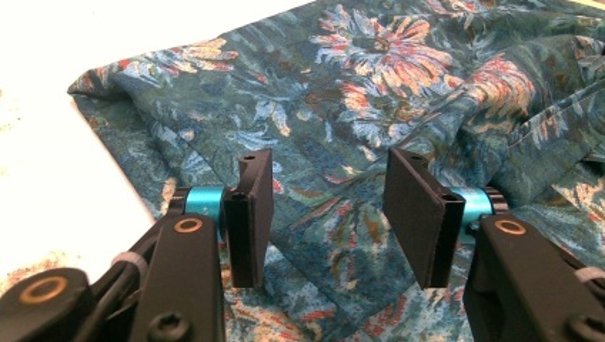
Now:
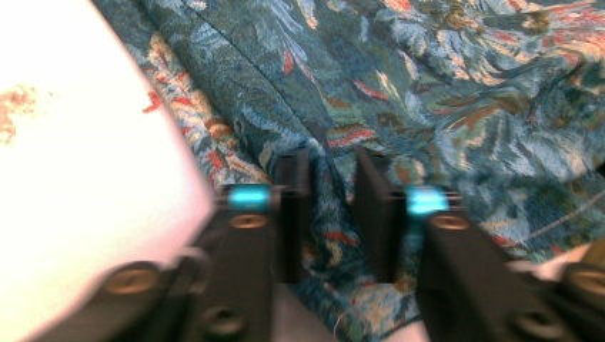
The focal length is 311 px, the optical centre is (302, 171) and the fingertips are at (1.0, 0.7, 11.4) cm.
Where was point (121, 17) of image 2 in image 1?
[138, 173]
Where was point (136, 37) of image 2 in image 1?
[150, 191]
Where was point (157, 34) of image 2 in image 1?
[168, 184]
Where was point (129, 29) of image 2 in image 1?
[144, 184]
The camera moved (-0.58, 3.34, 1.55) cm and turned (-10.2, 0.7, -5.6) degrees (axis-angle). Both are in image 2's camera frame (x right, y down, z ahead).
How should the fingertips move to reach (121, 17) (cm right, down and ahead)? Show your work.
In image 1: (138, 173)
Lens distortion: small
Corrected for the turn = (138, 173) rotated by (10.2, -0.7, 5.6) degrees = (133, 100)
Shift in y = 100 - 17 = 83 px
Pixels from centre = 100 - 171 = -71 px
Depth = (focal length · move down - pixels from centre · move ahead) / shift = (311 · 3.34 - (-71) · 1.55) / 83 = (1038.74 - (-110.05)) / 83 = 1148.79 / 83 = 13.8 cm
Right of the camera = (x - centre x) · depth / focal length = (121 - 302) · 13.8 / 311 = -8.0 cm
Down from the camera = (y - centre y) · depth / focal length = (17 - 171) · 13.8 / 311 = -6.8 cm
From the fingertips = (right, down, depth) - fingertips = (-8.0, -6.8, 13.8) - (1.0, 0.7, 11.4) = (-9.0, -7.5, 2.4) cm
Between the fingers? no
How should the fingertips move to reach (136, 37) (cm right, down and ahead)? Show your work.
In image 1: (150, 191)
Lens distortion: small
Corrected for the turn = (150, 191) rotated by (10.2, -0.7, 5.6) degrees = (145, 120)
Shift in y = 120 - 37 = 83 px
Pixels from centre = 120 - 171 = -51 px
Depth = (focal length · move down - pixels from centre · move ahead) / shift = (311 · 3.34 - (-51) · 1.55) / 83 = (1038.74 - (-79.05)) / 83 = 1117.79 / 83 = 13.5 cm
Right of the camera = (x - centre x) · depth / focal length = (136 - 302) · 13.5 / 311 = -7.2 cm
Down from the camera = (y - centre y) · depth / focal length = (37 - 171) · 13.5 / 311 = -5.8 cm
From the fingertips = (right, down, depth) - fingertips = (-7.2, -5.8, 13.5) - (1.0, 0.7, 11.4) = (-8.2, -6.5, 2.1) cm
Between the fingers? no
